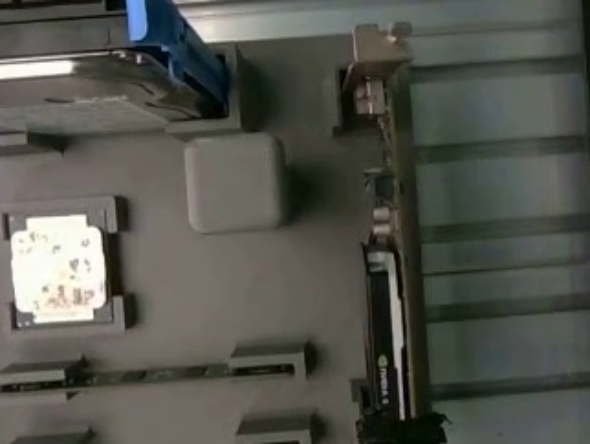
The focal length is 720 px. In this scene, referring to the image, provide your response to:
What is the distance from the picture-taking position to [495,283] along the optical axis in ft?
1.156

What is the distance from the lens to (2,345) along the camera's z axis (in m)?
0.364

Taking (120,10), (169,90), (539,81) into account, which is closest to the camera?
(120,10)

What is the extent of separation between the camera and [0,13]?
0.690 ft

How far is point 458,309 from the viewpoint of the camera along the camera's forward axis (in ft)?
1.164

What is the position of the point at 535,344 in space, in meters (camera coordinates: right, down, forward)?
(0.120, 0.061, 0.351)

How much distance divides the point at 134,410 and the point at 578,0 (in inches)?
11.66

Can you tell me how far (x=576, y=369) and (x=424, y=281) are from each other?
0.289ft

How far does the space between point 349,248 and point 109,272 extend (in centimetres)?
11.4

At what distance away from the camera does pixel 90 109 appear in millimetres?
275

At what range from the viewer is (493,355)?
1.160ft

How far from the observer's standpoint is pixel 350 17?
0.356m

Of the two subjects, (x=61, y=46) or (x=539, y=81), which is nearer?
(x=61, y=46)

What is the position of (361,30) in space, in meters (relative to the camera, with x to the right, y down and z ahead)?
(0.022, -0.061, 0.230)

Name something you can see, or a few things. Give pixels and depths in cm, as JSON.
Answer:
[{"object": "tray", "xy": [200, 309], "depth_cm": 35.9}, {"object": "thin dark card", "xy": [380, 276], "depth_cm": 27.7}]

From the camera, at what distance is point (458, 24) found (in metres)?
0.351

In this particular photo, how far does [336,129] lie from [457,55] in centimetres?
7.5

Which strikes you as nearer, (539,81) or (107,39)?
(107,39)
